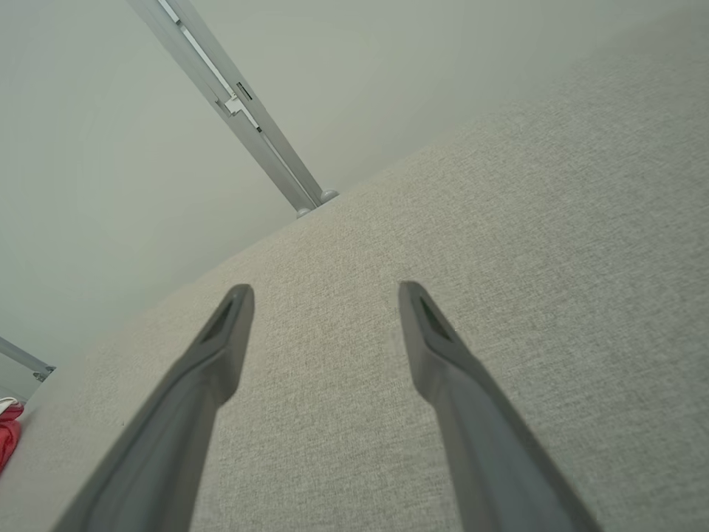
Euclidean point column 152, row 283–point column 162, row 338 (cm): 55.0
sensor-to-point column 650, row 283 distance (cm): 18.2
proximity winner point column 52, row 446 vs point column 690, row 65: point column 690, row 65
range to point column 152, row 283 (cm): 86.5
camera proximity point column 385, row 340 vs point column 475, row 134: point column 385, row 340
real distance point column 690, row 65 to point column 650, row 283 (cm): 20.9
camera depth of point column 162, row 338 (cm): 39.8
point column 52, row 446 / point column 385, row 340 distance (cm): 41.0
